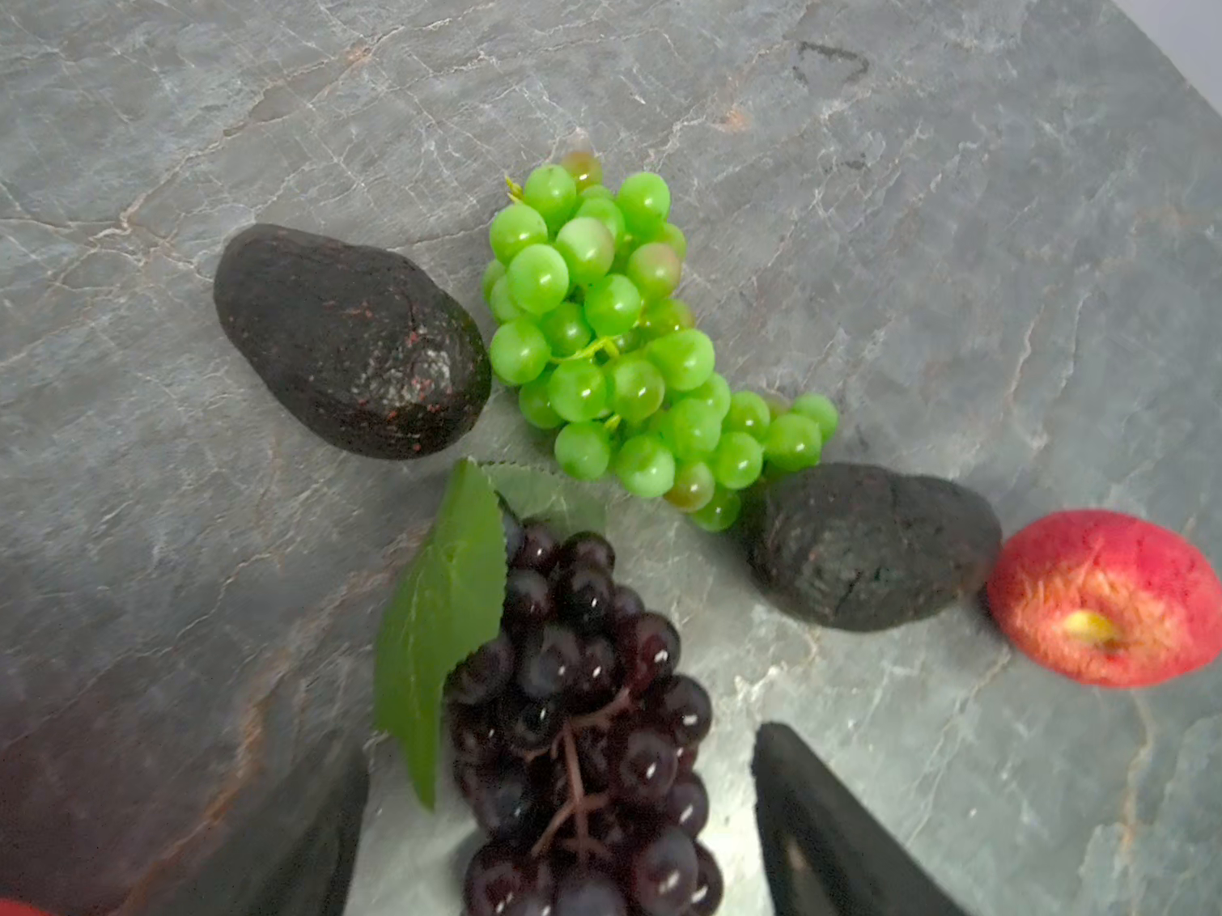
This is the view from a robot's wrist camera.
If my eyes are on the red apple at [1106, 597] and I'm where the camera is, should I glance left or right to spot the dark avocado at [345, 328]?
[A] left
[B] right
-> A
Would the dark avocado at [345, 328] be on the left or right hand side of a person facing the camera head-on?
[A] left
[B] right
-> B
